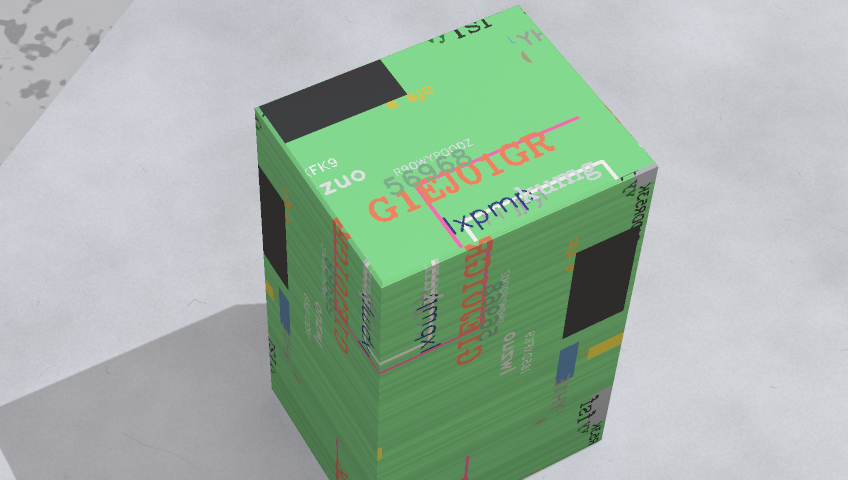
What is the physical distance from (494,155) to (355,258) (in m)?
0.043

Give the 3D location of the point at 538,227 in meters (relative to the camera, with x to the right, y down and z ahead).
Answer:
(0.026, -0.003, 0.401)

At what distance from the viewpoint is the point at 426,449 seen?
17.73 inches

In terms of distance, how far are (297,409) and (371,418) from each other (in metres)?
0.066

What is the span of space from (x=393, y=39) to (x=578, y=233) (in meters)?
0.206

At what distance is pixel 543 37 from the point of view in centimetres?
43.4

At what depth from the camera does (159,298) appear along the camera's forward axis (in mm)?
530

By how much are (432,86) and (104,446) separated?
0.152 meters

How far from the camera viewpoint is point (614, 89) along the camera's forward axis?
59.1cm

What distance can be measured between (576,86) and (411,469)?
10.8cm

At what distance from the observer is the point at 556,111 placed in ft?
1.374

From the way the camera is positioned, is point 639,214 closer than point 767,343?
Yes

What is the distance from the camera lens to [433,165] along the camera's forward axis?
407mm

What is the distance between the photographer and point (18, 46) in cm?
59.5

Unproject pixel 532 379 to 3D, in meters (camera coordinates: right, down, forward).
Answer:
(0.028, 0.036, 0.454)

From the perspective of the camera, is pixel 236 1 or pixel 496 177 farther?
pixel 236 1

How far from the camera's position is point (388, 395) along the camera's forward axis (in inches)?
16.55

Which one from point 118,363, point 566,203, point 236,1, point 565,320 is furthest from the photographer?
point 236,1

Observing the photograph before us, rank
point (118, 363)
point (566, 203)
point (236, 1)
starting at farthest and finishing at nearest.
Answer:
point (236, 1)
point (118, 363)
point (566, 203)

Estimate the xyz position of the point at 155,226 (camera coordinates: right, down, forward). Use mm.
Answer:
(-83, -4, 547)

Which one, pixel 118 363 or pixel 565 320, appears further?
pixel 118 363

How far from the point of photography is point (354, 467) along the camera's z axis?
0.463 metres

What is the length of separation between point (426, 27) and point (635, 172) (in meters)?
0.212
